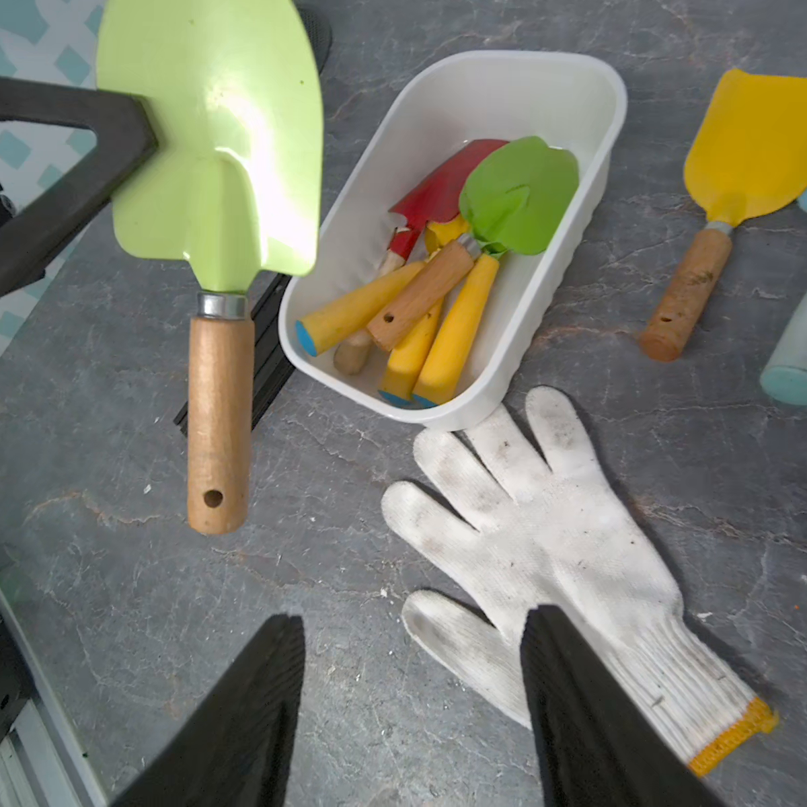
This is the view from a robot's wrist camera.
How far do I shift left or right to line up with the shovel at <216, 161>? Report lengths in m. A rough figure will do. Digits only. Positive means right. -0.07
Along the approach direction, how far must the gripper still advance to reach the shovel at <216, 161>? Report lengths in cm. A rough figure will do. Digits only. 11
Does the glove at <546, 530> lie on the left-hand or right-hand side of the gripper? right
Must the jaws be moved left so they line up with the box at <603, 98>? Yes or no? no
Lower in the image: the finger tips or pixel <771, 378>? the finger tips
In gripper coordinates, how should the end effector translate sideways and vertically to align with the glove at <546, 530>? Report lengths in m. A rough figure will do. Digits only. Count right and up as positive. 0.08, -0.10
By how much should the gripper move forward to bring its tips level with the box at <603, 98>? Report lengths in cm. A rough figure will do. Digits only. 27
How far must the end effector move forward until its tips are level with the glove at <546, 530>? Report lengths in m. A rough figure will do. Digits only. 0.14
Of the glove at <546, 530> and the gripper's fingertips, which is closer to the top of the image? the glove at <546, 530>
